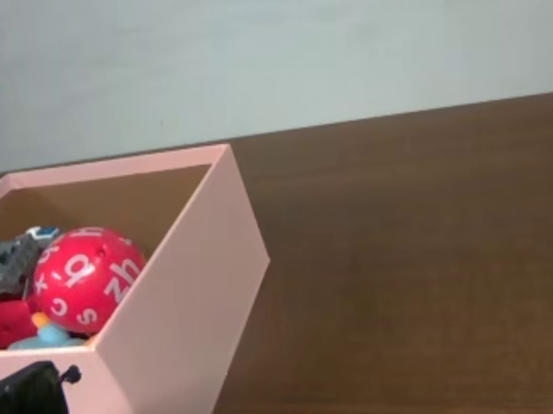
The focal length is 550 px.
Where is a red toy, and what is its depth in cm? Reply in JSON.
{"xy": [89, 267], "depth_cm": 31.0}
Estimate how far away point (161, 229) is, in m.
0.427
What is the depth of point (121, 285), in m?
0.317
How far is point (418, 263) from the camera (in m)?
0.391
